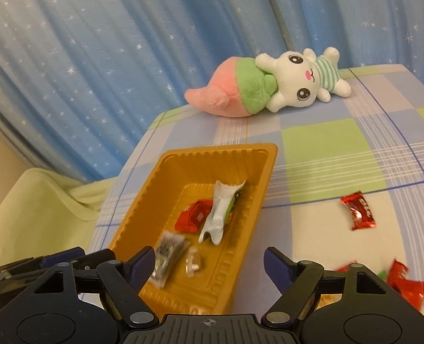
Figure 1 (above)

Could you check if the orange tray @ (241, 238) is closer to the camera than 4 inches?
nope
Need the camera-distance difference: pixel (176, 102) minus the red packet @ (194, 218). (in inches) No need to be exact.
17 inches
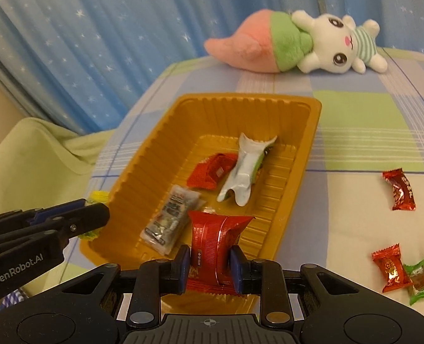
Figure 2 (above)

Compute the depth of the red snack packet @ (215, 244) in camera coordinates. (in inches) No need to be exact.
5 inches
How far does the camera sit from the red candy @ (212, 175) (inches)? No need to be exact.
11 inches
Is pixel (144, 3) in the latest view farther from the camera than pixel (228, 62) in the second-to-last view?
yep
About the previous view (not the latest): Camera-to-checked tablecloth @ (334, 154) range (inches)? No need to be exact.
13 inches
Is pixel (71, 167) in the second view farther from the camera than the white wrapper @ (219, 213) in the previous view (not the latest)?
yep
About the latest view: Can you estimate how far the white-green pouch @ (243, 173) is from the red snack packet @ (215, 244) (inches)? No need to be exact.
6 inches
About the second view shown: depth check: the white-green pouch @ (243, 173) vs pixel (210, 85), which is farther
pixel (210, 85)
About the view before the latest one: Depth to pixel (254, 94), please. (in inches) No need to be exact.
17 inches
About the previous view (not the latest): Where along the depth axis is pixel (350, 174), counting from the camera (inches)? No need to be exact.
12 inches
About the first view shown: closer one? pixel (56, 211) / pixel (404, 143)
pixel (404, 143)
